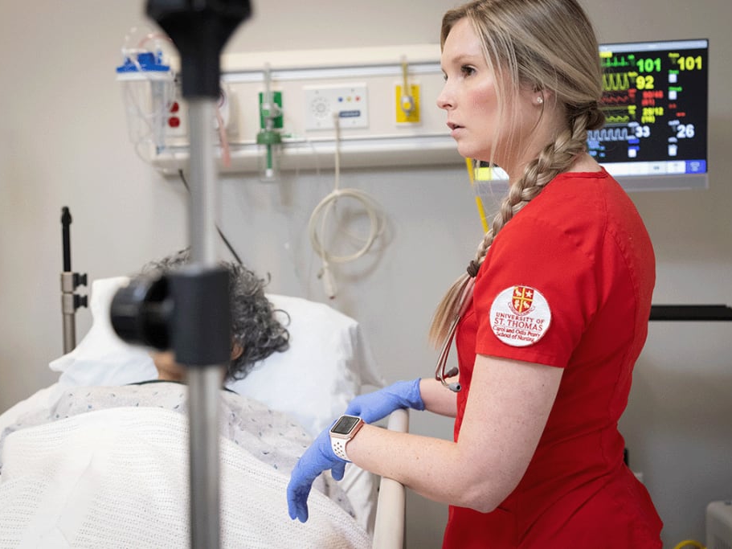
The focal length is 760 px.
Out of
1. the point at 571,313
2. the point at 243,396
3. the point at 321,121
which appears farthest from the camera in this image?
the point at 321,121

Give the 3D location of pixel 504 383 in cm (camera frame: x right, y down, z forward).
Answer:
(17, 13, 92)

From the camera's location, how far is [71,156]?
2583mm

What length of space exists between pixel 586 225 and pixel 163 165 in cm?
175

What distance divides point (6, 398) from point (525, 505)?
2165 mm

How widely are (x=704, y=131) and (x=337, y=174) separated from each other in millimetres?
1092

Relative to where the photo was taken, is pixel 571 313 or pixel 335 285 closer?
pixel 571 313

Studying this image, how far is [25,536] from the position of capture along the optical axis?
1174 millimetres

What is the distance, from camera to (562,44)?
42.5 inches

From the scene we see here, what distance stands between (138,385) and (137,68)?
943 mm

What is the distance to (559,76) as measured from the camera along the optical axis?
108 centimetres

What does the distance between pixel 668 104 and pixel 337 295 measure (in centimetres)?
119

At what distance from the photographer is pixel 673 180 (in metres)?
2.24

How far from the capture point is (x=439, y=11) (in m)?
2.51

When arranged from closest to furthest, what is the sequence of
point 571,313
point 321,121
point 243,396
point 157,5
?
point 157,5 < point 571,313 < point 243,396 < point 321,121

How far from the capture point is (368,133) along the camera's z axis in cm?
239

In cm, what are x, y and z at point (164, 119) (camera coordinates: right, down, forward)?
(-62, -48, 233)

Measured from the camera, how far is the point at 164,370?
1.99m

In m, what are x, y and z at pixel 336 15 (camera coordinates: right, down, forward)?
(-0.10, -0.86, 2.52)

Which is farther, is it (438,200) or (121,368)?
(438,200)

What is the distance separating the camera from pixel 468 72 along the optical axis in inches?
45.6

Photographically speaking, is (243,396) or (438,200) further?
(438,200)

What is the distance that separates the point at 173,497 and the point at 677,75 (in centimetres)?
180
